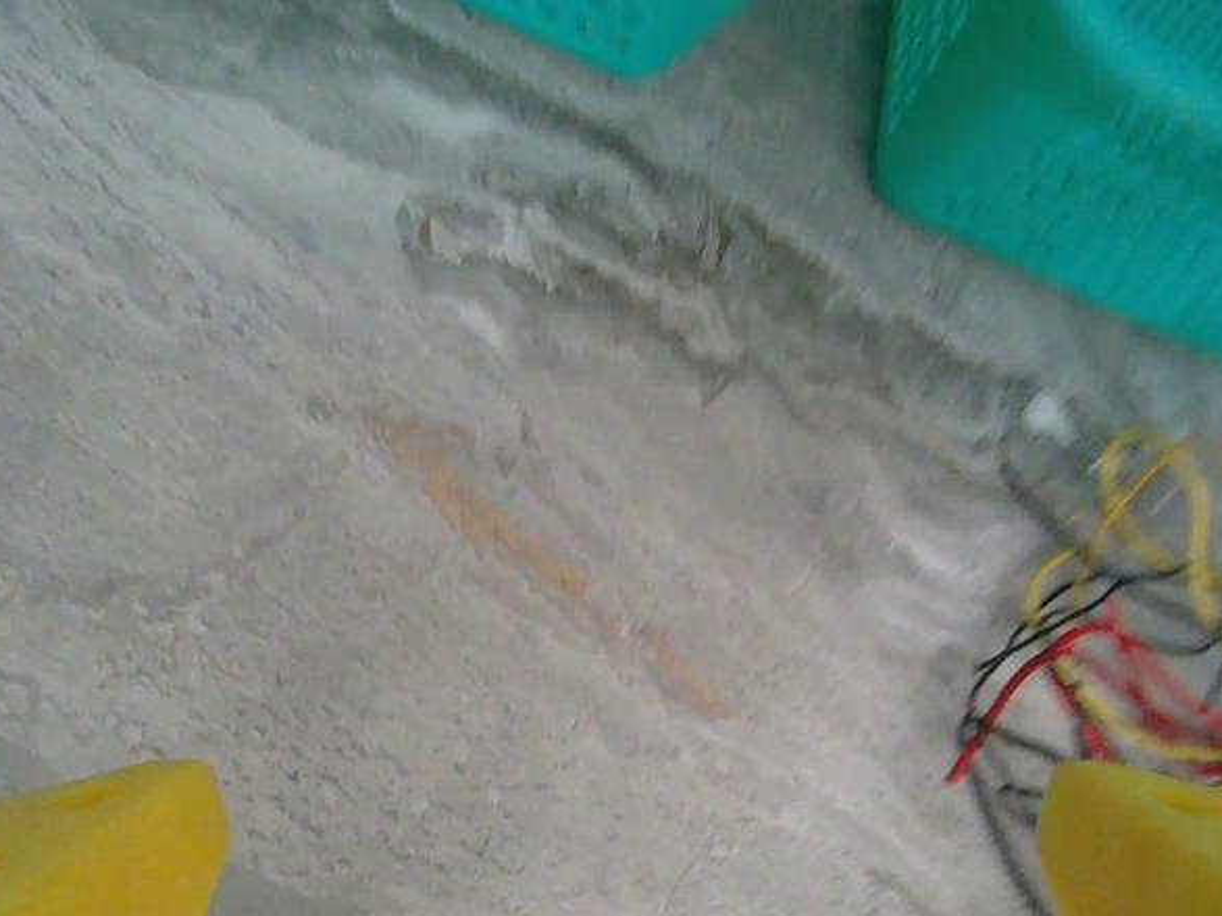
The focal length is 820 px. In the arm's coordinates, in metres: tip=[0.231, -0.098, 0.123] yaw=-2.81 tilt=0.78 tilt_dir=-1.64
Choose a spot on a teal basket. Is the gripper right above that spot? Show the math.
Teal basket: at (1087, 140)
Where the gripper would land: (460, 761)
Gap right in the picture ≈ 0.137 m
Gap up in the picture ≈ 0.151 m
Picture right, in the arm's axes = (cos(yaw), sin(yaw)) = (cos(-2.81), sin(-2.81)) = (-0.946, -0.326)
Picture up, in the arm's axes = (-sin(yaw), cos(yaw)) = (0.326, -0.946)
Move = gap right × picture right + gap up × picture up = 0.137 × (-0.946, -0.326) + 0.151 × (0.326, -0.946) = (-0.080, -0.188) m
Goal = tip + move = (0.231, -0.098) + (-0.080, -0.188) = (0.151, -0.286) m
Distance to move = √((-0.080)² + (-0.188)²) = 0.204 m
Lined up (within 0.02 m)? 0.204 ≥ 0.02, so no
